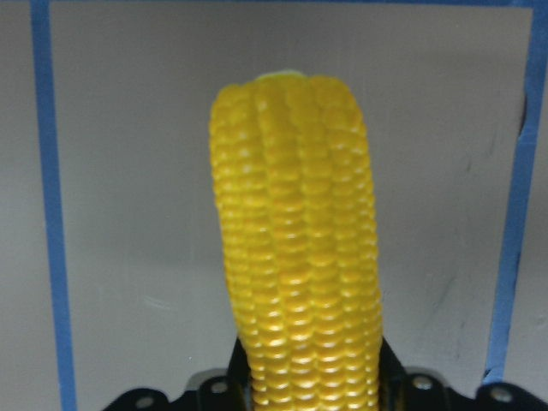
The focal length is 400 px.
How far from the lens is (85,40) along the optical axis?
0.636 ft

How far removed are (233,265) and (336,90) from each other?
0.06 meters

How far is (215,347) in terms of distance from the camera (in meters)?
0.22

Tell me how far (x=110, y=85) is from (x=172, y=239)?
0.08 meters

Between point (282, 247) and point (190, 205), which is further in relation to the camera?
point (190, 205)

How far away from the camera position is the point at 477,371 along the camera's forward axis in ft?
0.70

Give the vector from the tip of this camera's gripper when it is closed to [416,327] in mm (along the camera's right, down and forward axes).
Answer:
(62, 7, 50)

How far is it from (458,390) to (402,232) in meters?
0.10

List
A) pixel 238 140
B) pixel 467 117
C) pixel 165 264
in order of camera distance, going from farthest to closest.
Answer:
1. pixel 165 264
2. pixel 467 117
3. pixel 238 140

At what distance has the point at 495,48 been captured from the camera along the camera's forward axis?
7.27 inches

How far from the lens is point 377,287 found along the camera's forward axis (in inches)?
4.55

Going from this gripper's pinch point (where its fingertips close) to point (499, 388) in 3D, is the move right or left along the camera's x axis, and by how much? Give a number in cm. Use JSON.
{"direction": "right", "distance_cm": 4.7}

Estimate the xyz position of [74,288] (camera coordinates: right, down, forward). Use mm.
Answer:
(-111, 46, 217)

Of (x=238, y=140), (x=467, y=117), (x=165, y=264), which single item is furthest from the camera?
(x=165, y=264)

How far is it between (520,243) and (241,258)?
161 mm

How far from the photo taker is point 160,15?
190 mm

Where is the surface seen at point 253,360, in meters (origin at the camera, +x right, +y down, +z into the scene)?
(-0.008, 0.049, 0.125)

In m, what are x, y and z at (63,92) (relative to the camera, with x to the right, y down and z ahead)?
(-0.108, -0.057, 0.199)

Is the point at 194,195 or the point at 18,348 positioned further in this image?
the point at 18,348

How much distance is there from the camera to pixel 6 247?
215 millimetres

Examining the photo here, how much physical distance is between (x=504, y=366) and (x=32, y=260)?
0.859 ft

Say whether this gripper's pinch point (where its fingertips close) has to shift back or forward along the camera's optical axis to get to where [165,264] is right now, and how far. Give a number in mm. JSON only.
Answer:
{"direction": "forward", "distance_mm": 51}

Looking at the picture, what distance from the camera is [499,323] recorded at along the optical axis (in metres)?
0.21

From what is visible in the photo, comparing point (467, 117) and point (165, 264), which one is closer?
point (467, 117)

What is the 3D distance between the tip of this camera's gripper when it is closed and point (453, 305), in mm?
93

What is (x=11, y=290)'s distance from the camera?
220 millimetres

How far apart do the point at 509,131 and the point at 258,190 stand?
0.15m
